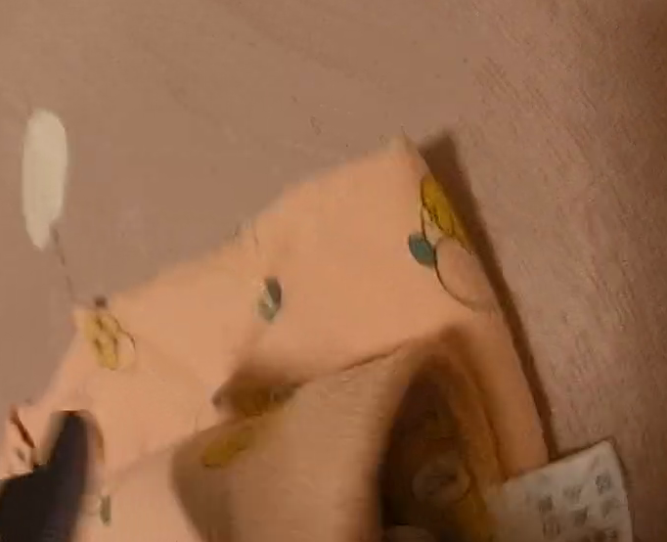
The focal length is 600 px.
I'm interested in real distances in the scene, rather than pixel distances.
- How far would I have to move to get from pixel (5, 370) to pixel (40, 303) in a straight line?
- A straight line from pixel (5, 370) to pixel (40, 303) would be 6.8 centimeters long.
- Distance of pixel (48, 154) from the lens?
- From where the picture was taken, pixel (48, 154) is about 26.0 centimeters away.
- Given 20 centimeters, is pixel (367, 82) nearer the camera than that? Return a boolean.
- True
- From this vantage point, how far off is pixel (40, 303)?
- Pixel (40, 303) has a depth from the camera of 26.8 centimeters.
- Could you estimate how much farther pixel (5, 370) is from the camera than pixel (555, 143)?
- Pixel (5, 370) is more remote from the camera than pixel (555, 143) by 20.3 centimeters.
- I'm trying to tell which is farther from the camera, pixel (633, 292) or pixel (93, 250).
- Of pixel (633, 292) and pixel (93, 250), the one farther from the camera is pixel (93, 250).
- how far between pixel (48, 154) and pixel (93, 250)
- The 3D distance between pixel (48, 154) and pixel (93, 250) comes to 7.0 centimeters.
